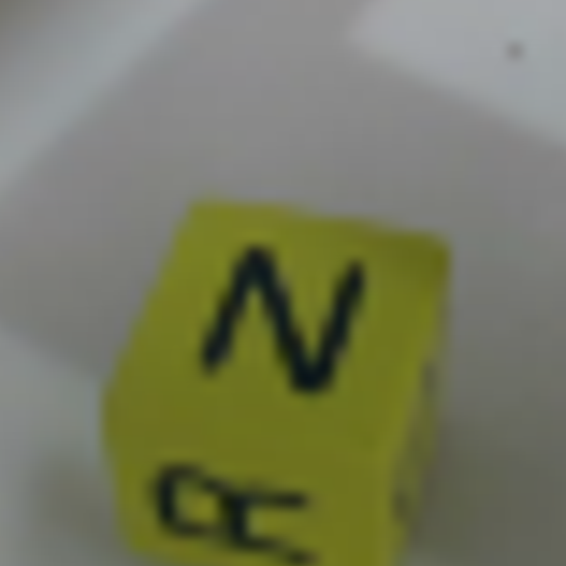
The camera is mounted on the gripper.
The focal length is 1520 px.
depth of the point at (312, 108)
0.252 meters.
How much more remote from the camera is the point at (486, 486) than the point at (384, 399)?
0.034 meters.
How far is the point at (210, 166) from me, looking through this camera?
0.245 meters.
